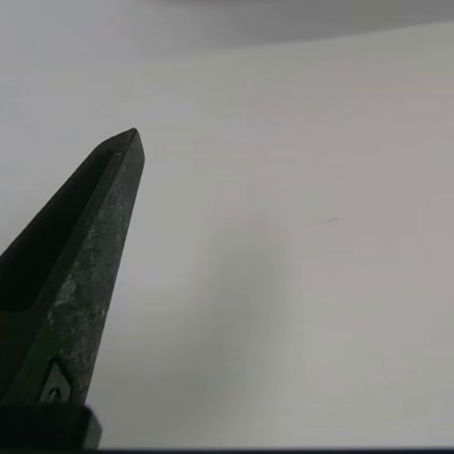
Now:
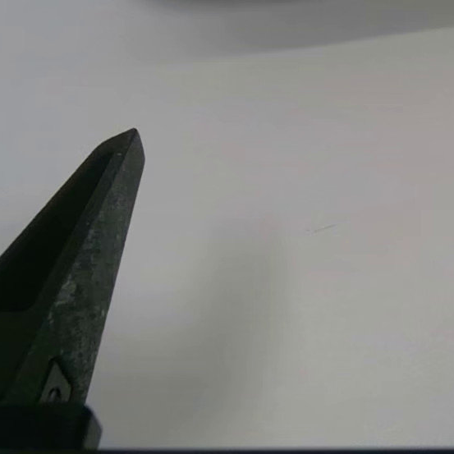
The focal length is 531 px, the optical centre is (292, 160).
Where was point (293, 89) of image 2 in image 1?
[294, 83]
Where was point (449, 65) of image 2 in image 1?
[451, 59]
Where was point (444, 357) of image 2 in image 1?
[445, 351]
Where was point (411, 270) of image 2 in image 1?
[412, 264]
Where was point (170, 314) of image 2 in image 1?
[170, 307]
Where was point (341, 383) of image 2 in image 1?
[341, 377]
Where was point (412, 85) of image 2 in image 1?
[414, 79]
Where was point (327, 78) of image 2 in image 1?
[329, 72]
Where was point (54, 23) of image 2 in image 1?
[55, 15]
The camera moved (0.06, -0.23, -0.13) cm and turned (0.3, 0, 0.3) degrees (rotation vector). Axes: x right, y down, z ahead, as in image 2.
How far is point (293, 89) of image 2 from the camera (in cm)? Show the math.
In image 1: (294, 83)
Lens distortion: small
Without the rotation = (294, 83) rotated by (-0.3, 0, -0.3) degrees = (294, 86)
Shift in y = 86 - 89 = -3 px, too small to triangulate
Estimated depth ≈ 33.5 cm
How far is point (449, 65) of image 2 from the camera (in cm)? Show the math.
In image 1: (451, 59)
Lens distortion: small
Without the rotation = (451, 59) rotated by (-0.3, 0, -0.3) degrees = (450, 61)
Shift in y = 61 - 65 = -4 px, too small to triangulate
Estimated depth ≈ 33.8 cm
